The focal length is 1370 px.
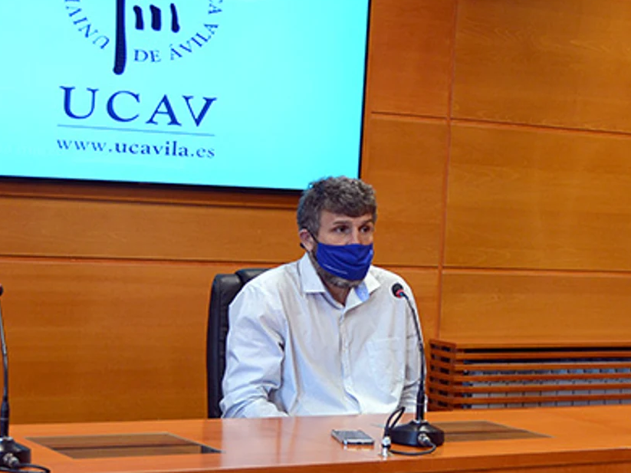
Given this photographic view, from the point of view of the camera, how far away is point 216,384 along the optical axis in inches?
137

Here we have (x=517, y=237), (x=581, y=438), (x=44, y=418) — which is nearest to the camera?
(x=581, y=438)

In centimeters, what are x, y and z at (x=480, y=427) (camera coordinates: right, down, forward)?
(37, 43, 310)

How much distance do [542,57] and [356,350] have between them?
2.38 m

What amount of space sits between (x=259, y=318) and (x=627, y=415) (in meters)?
0.94

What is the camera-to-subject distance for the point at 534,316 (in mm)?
5645

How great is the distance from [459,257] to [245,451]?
2.94m

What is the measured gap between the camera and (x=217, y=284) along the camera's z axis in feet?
11.5

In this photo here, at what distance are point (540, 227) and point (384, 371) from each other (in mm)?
2194

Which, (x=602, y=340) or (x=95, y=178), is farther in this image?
(x=602, y=340)

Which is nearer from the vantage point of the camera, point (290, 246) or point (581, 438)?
point (581, 438)

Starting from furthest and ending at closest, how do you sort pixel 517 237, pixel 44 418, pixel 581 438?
pixel 517 237
pixel 44 418
pixel 581 438

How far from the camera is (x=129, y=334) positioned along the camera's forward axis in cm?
476

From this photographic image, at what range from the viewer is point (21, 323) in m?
4.57

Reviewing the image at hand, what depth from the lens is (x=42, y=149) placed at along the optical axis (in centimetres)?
453

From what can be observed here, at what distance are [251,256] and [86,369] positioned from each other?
731 mm

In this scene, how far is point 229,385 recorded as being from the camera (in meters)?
3.41

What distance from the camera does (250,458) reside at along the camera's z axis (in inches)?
98.5

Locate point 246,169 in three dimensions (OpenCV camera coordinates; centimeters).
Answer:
(-25, -24, 490)

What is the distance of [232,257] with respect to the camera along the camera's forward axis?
494 cm

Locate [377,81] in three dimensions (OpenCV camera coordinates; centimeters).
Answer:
(23, -58, 516)

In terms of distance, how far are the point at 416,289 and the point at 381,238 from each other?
0.25 meters

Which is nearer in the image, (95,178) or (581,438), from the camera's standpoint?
(581,438)
